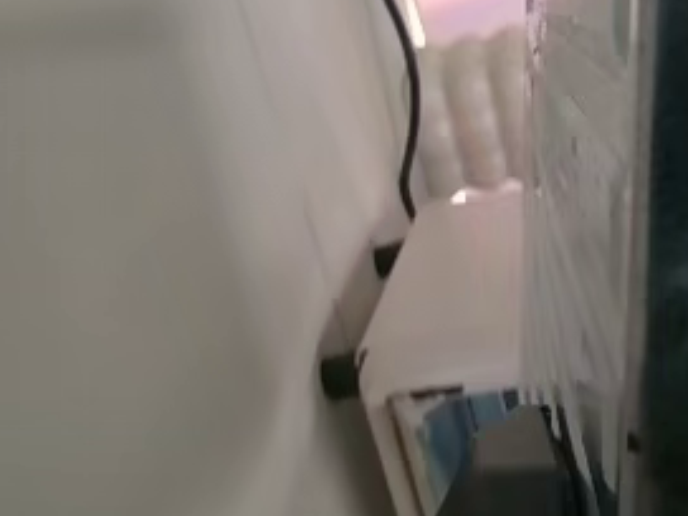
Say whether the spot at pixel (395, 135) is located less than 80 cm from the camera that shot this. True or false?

true

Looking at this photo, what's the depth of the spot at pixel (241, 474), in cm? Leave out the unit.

28.8

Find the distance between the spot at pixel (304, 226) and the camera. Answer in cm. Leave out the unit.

39.5

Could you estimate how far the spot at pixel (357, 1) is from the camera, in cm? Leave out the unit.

55.0

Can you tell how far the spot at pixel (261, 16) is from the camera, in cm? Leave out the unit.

38.2

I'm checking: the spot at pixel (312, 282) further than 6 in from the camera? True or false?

true

